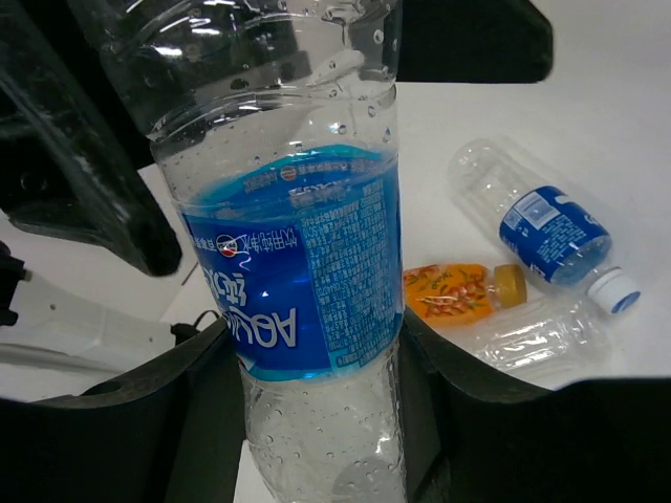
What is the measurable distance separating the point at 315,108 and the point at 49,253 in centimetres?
79.6

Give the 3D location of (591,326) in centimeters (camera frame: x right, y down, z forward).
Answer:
(21.3, 6.0, 34.4)

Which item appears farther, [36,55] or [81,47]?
[81,47]

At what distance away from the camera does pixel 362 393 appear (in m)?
0.11

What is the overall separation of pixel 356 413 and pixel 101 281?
0.81 meters

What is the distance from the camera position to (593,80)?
1.367 ft

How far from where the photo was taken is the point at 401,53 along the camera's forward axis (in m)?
0.13

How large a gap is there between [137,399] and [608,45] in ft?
1.72

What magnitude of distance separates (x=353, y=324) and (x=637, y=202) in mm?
365

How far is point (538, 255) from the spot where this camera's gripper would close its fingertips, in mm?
257

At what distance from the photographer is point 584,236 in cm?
32.0

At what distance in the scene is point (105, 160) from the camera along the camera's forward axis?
6.6 centimetres

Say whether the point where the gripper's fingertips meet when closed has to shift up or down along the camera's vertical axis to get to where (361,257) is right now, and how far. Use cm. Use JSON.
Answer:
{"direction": "up", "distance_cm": 1.9}

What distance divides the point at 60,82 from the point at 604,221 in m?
0.41

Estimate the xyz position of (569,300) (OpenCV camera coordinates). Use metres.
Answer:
(0.202, 0.040, 0.357)

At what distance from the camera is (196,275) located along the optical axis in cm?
83.9

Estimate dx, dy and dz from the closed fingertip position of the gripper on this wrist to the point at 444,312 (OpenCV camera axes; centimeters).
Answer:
(10.5, 3.5, 23.8)

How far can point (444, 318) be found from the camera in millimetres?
391

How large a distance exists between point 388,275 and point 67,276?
81.4 centimetres

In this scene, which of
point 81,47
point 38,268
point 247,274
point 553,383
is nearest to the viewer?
point 247,274

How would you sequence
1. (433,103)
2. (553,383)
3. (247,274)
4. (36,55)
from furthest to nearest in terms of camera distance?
1. (433,103)
2. (553,383)
3. (247,274)
4. (36,55)

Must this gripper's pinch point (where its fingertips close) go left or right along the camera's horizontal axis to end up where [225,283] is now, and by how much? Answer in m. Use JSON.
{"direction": "left", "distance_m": 0.020}

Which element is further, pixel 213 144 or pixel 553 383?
pixel 553 383

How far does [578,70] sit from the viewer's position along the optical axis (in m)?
0.43

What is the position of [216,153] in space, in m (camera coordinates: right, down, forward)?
(-0.024, -0.020, 0.083)

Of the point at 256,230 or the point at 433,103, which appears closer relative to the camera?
the point at 256,230

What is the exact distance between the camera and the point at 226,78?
0.08 m
